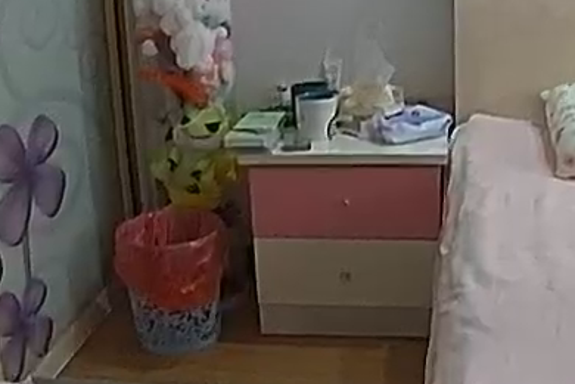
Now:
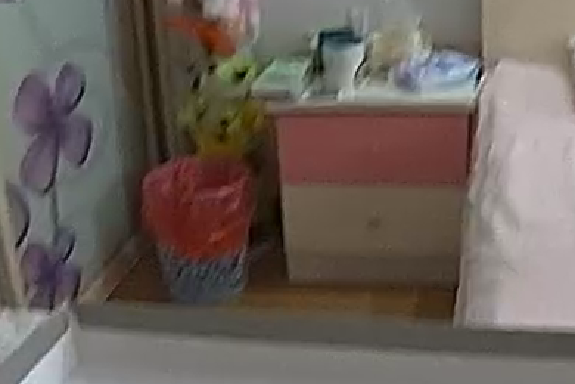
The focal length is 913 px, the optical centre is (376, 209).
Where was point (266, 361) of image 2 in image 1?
out of view
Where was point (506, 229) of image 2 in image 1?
[476, 286]
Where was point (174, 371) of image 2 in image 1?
out of view
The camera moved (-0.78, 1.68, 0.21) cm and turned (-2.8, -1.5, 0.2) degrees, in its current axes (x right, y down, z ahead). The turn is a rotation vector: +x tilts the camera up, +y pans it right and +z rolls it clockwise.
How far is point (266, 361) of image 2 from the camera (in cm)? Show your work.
Same point in image 1: out of view, so can't triangulate
Estimated depth ≈ 42.9 cm
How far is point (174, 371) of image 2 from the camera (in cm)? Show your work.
Same point in image 1: out of view, so can't triangulate
Estimated depth ≈ 43.4 cm
